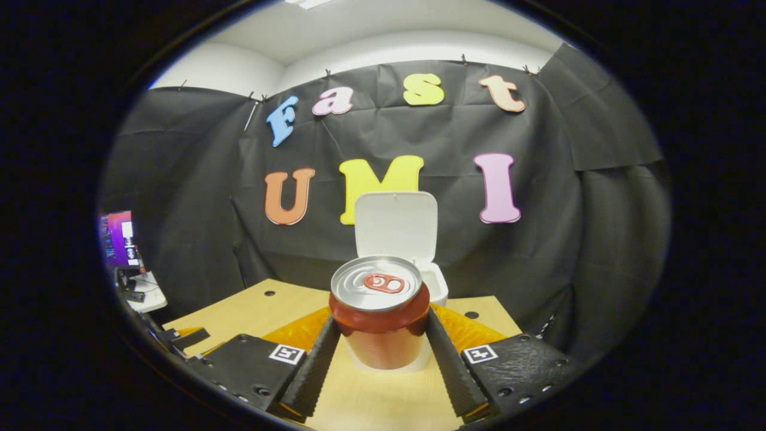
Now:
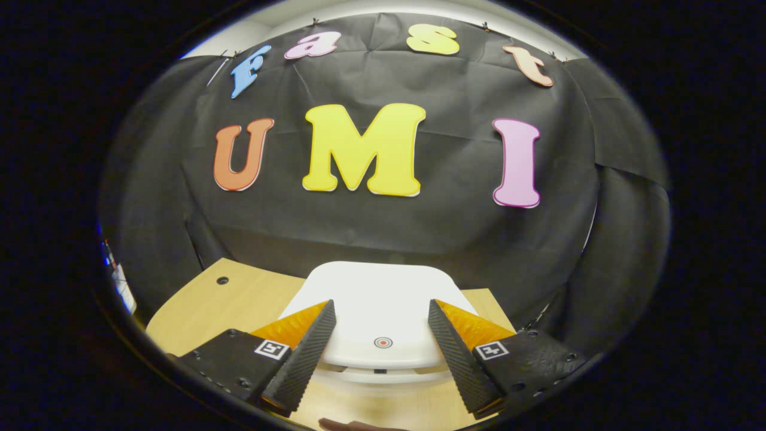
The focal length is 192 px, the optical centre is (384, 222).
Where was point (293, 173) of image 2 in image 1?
[333, 212]
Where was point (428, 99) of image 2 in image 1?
[425, 148]
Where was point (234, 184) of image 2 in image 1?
[285, 219]
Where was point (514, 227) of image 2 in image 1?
[506, 239]
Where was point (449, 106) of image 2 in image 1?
[440, 152]
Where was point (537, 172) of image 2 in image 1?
[515, 192]
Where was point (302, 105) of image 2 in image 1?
[335, 158]
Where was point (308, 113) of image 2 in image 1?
[341, 166]
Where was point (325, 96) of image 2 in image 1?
[351, 151]
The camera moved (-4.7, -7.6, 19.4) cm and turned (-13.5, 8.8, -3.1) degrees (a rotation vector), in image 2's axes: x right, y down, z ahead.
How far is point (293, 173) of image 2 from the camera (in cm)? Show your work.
In image 1: (333, 212)
Lens distortion: too large to triangulate
Depth ≈ 52.8 cm
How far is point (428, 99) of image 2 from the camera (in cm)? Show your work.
In image 1: (425, 148)
Lens distortion: too large to triangulate
Depth ≈ 43.1 cm
